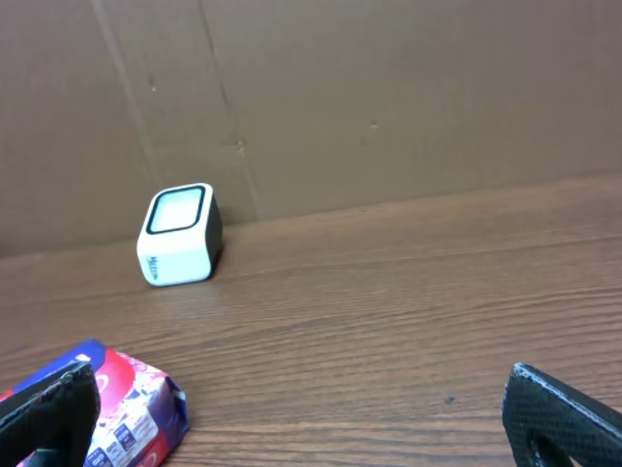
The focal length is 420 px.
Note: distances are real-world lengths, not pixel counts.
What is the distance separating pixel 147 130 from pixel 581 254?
572 millimetres

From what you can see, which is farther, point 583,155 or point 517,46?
point 583,155

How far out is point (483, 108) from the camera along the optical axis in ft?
1.823

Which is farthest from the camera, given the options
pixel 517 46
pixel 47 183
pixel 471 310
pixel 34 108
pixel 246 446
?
pixel 47 183

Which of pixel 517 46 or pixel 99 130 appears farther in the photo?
pixel 99 130

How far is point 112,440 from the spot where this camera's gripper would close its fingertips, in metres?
0.215

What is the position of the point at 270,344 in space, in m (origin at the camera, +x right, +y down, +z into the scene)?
(-0.038, 0.103, 0.391)

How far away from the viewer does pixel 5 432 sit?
6.5cm

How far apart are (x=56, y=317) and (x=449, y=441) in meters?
0.467

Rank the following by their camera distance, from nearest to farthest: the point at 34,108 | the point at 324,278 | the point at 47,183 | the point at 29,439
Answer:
the point at 29,439
the point at 324,278
the point at 34,108
the point at 47,183

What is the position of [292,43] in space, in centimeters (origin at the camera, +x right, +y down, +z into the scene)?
(-2.4, -24.6, 54.2)

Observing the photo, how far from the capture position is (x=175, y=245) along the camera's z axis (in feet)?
1.641

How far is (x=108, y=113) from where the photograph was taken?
1.984 feet

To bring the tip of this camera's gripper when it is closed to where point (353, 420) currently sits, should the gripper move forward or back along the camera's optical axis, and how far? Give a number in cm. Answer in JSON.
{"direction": "forward", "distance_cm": 20.4}

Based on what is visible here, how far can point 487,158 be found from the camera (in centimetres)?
58.5

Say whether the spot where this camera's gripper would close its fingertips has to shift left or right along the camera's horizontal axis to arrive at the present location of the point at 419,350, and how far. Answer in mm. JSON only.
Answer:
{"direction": "right", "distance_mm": 92}

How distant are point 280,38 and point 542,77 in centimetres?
33.5

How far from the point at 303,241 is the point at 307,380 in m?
0.248

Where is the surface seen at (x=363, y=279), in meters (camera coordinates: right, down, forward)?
(0.057, 0.050, 0.458)

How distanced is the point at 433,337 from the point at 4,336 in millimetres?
489

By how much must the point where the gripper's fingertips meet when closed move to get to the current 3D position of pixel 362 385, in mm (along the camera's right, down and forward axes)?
(43, 83, 232)

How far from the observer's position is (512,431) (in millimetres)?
93

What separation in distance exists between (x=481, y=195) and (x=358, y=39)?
0.268 meters

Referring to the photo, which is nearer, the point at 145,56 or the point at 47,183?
the point at 145,56

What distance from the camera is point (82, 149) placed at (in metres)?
0.635

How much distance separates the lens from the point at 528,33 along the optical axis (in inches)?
20.18

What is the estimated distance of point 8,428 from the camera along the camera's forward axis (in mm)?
66
